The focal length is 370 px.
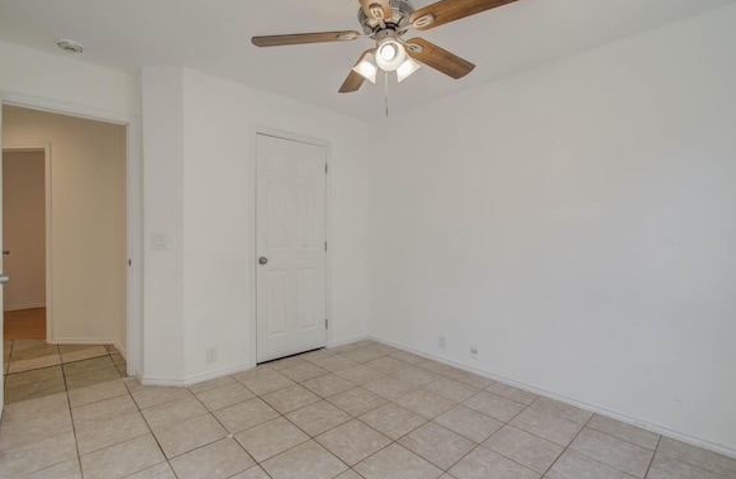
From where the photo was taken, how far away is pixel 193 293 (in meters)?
2.90

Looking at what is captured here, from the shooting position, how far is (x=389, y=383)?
9.72 ft

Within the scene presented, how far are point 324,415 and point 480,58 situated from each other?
269 cm

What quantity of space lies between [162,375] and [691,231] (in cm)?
373

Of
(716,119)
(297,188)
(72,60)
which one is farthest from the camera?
(297,188)

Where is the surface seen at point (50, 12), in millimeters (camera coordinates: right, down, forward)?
(-1828, -1306, 2045)

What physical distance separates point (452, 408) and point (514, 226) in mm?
1447

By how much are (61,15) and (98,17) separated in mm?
208

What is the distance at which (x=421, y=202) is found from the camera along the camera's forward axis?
11.8ft

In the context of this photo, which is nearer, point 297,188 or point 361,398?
point 361,398

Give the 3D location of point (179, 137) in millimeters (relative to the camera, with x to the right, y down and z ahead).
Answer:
(-1476, -796, 2812)

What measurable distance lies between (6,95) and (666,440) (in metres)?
4.73

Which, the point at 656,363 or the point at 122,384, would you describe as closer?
the point at 656,363

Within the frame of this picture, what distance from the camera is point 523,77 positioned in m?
2.84

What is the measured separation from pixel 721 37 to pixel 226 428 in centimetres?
365

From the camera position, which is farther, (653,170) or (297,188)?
(297,188)

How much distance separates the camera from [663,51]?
226 centimetres

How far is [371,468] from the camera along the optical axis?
6.26 ft

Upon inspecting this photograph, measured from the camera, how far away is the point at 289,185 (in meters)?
3.51

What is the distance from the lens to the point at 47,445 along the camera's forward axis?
202 centimetres

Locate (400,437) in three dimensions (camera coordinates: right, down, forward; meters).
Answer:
(0.19, 1.18, 2.19)

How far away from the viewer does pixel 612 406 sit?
247 centimetres

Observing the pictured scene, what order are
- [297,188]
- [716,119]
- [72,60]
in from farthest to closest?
1. [297,188]
2. [72,60]
3. [716,119]
